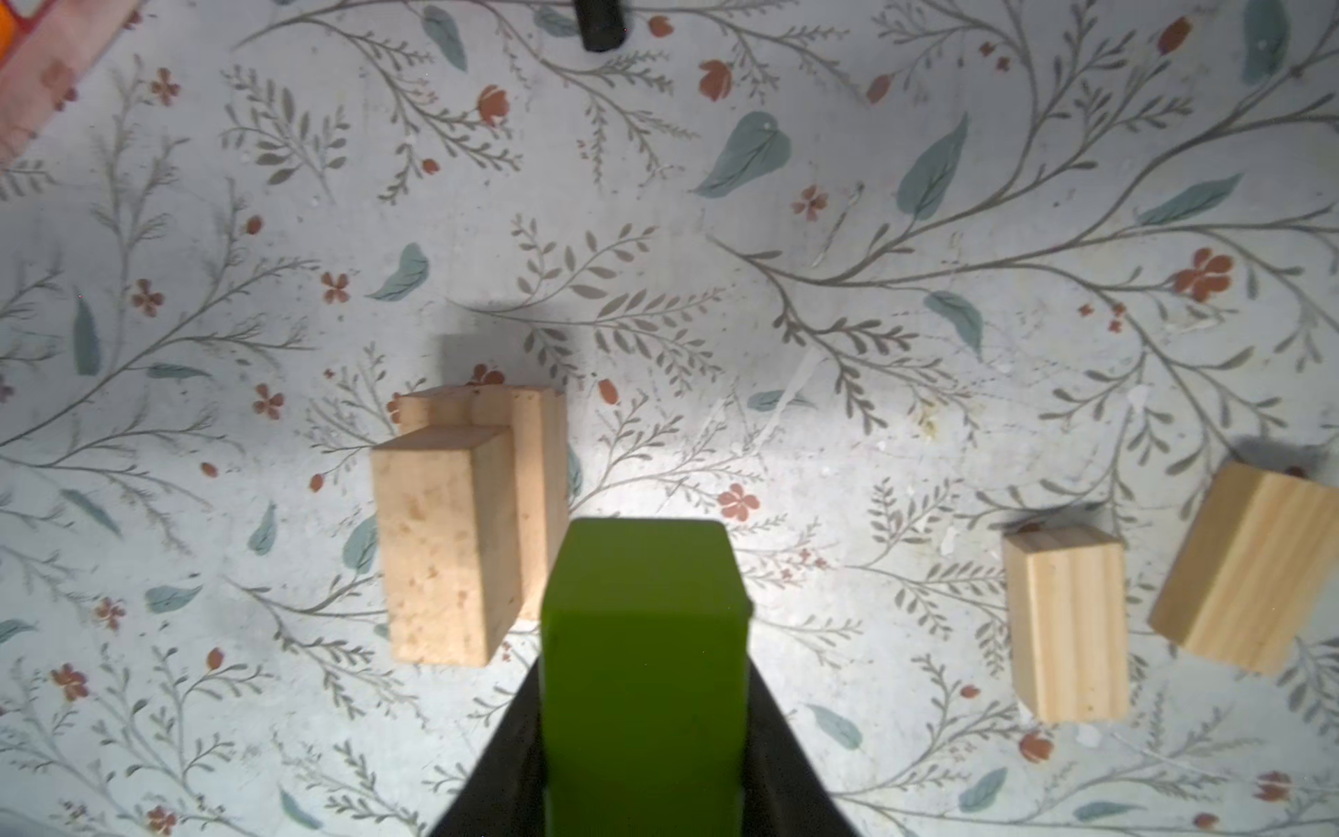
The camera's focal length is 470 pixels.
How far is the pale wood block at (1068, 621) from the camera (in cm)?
15.3
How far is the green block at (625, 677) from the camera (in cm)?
6.6
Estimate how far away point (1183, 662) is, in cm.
17.0
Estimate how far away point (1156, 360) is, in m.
0.155
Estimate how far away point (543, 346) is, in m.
0.177
